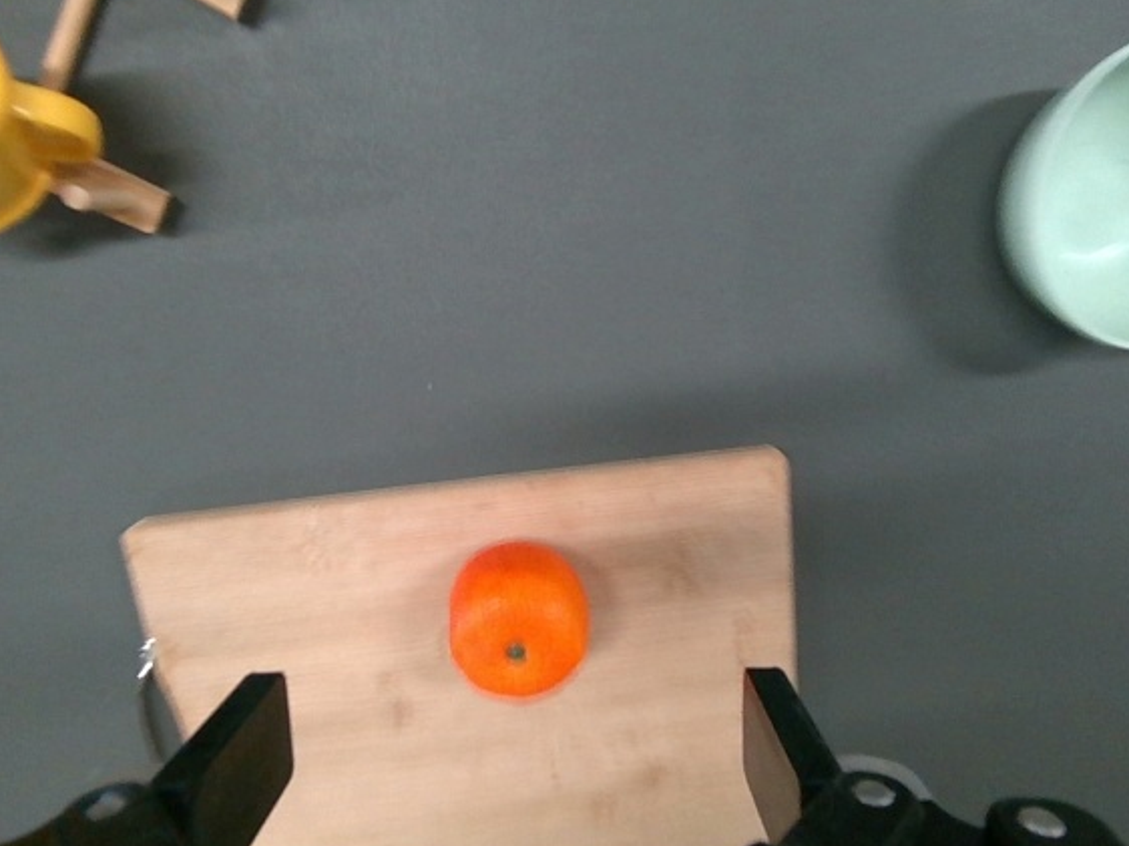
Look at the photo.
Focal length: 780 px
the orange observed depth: 348 millimetres.
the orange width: 63 millimetres.
